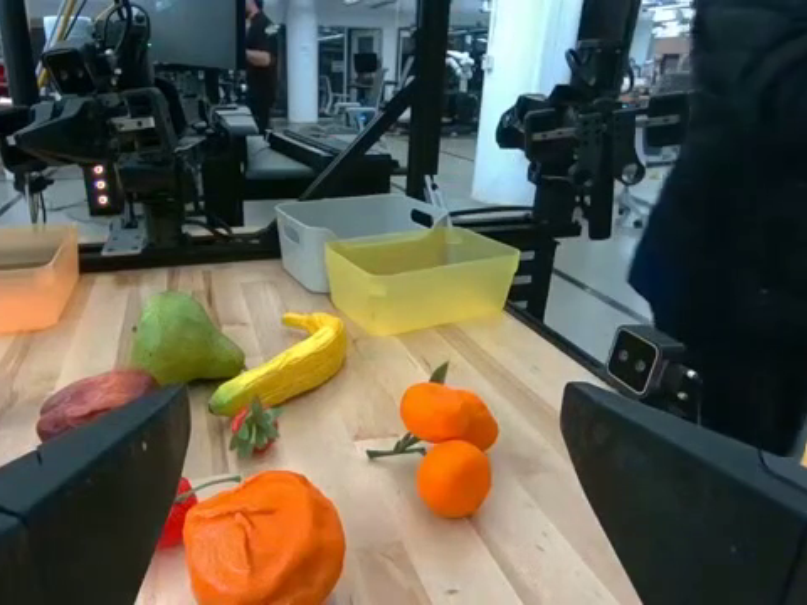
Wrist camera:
- Which way does the dark red apple slide in the picture if it's pulled away from the yellow banana, left or right?
= left
- For a person standing where the camera is and facing the same way, which hand, right or left, is nearer to the green pear?
= left
- Suppose someone rolled the dark red apple directly at the red strawberry at pixel column 253, row 426. Would it head toward the right or left of the photo?
= right
- To measure how far the green pear is from the gripper, holding the tape's zero end at the green pear, which way would the tape run as seen from the camera, left or right?
= right
